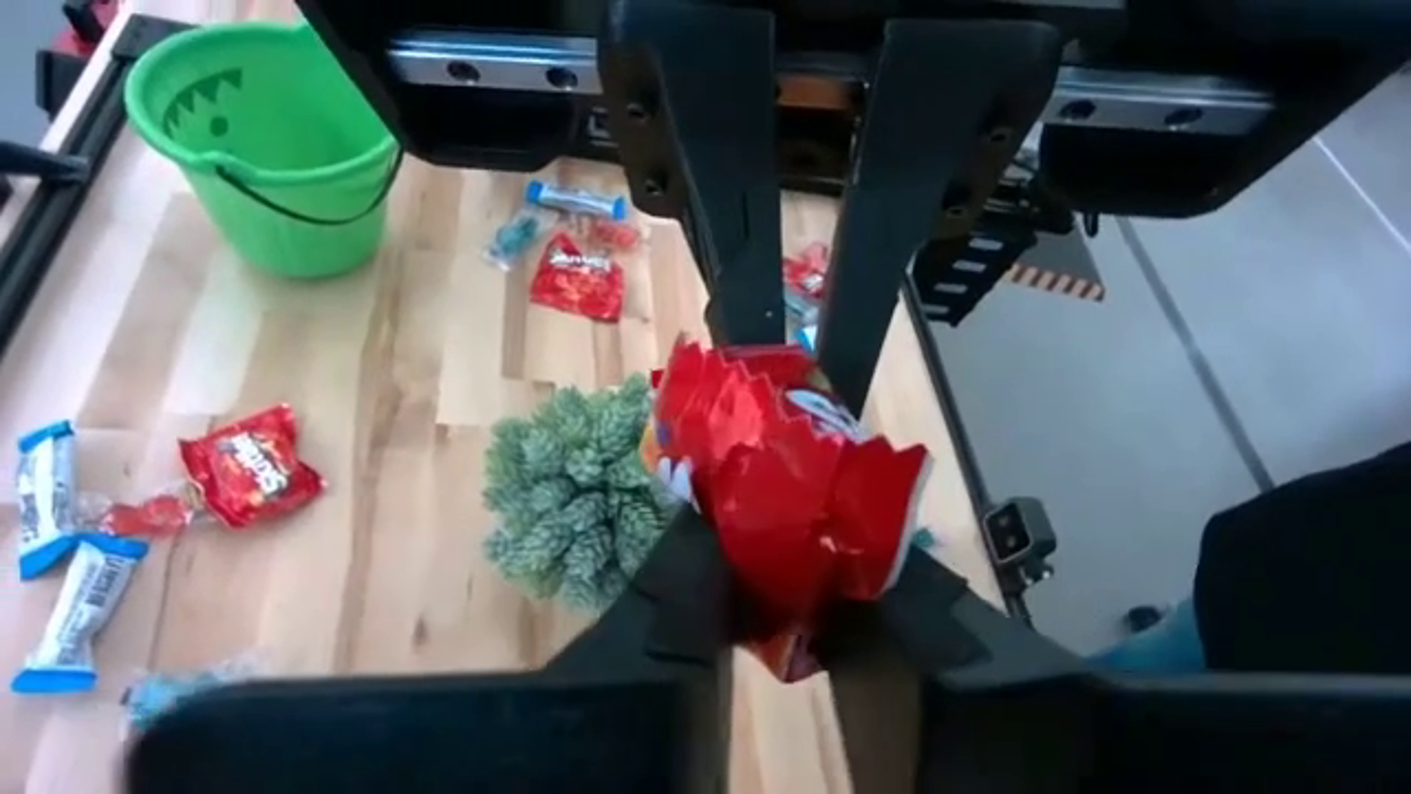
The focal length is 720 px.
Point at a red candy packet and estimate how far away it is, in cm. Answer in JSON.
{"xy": [580, 285], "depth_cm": 63.2}
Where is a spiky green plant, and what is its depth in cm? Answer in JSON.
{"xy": [580, 503], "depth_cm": 39.4}
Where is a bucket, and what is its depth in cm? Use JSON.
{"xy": [248, 106], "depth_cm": 54.1}
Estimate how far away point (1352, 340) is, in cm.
262.6
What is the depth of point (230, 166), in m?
0.432
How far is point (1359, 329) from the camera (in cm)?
267.8
